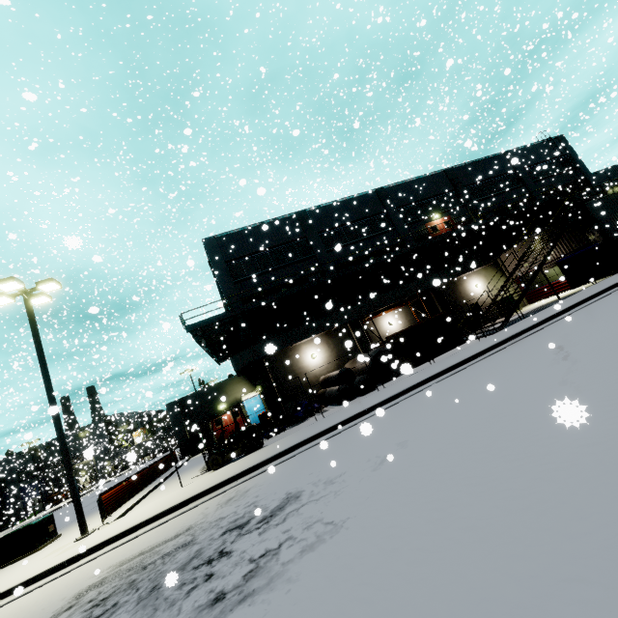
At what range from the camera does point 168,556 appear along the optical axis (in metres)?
6.27

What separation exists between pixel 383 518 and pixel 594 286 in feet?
68.6

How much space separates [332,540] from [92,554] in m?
8.98

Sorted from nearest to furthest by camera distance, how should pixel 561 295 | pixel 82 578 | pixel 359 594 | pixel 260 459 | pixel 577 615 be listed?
pixel 577 615 < pixel 359 594 < pixel 82 578 < pixel 260 459 < pixel 561 295

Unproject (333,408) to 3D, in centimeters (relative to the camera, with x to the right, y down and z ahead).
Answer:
(132, 536, 1658)

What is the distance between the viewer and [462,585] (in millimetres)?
2598

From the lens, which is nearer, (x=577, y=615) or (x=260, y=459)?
(x=577, y=615)

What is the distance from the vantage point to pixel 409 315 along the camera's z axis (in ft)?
83.5

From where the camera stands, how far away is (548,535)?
2.71 meters

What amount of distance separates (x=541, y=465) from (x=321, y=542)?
301 centimetres

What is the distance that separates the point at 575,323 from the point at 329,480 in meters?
11.0

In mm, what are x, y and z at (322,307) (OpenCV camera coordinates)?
(1015, -113, 24062)

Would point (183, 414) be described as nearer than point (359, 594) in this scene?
No

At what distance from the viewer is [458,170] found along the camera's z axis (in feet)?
101

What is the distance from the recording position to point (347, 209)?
2744cm

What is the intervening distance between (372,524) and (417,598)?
1478mm

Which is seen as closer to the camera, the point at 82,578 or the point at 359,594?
the point at 359,594

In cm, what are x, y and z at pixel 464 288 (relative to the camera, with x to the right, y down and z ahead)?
(1367, -182, 2708)

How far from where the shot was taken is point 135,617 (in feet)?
14.7

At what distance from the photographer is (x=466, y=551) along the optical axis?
295 centimetres

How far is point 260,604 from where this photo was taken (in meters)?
3.52

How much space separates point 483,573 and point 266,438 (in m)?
14.8

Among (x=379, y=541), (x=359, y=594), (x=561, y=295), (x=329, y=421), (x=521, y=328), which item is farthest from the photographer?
(x=561, y=295)
